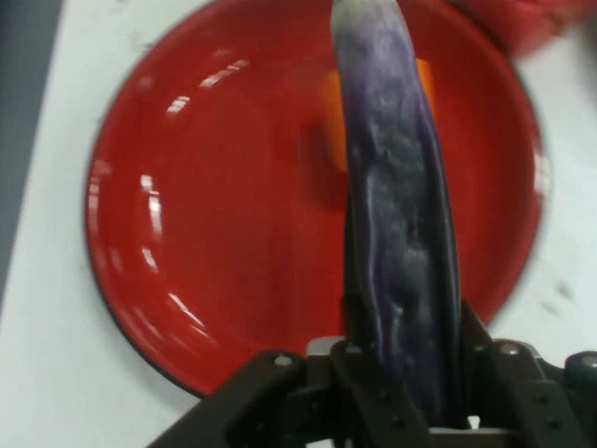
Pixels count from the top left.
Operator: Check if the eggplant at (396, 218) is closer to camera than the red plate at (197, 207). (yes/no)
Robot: yes
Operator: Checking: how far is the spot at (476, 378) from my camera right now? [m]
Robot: approx. 0.146 m
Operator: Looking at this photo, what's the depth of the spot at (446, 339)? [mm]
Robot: approx. 154 mm
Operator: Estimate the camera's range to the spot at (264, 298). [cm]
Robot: approx. 35.2 cm
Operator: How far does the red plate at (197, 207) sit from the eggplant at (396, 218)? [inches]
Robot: approx. 8.8 in
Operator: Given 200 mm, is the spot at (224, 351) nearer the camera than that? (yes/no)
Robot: no
